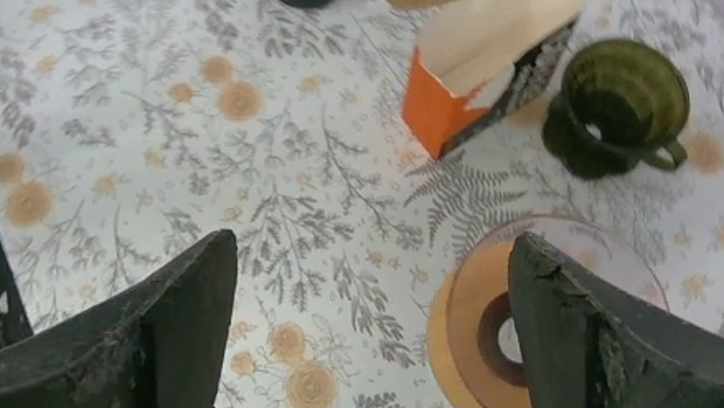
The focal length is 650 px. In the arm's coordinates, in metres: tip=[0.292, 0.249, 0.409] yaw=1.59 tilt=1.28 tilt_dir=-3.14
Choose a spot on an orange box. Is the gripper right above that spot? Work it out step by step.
Orange box: at (487, 53)
Spot straight below the gripper: (346, 382)
Error right in the picture ≈ 0.101 m
Error up in the picture ≈ 0.221 m
Picture right, in the arm's axes = (cos(yaw), sin(yaw)) = (cos(1.59), sin(1.59)) = (-0.019, 1.000)
Picture up, in the arm's axes = (-sin(yaw), cos(yaw)) = (-1.000, -0.019)
Move = error right × picture right + error up × picture up = 0.101 × (-0.019, 1.000) + 0.221 × (-1.000, -0.019) = (-0.223, 0.097) m
Goal = tip + move = (0.292, 0.249) + (-0.223, 0.097) = (0.069, 0.346) m
Distance to move = √((-0.223)² + 0.097²) = 0.243 m
Lined up (within 0.02 m)? 0.243 ≥ 0.02, so no
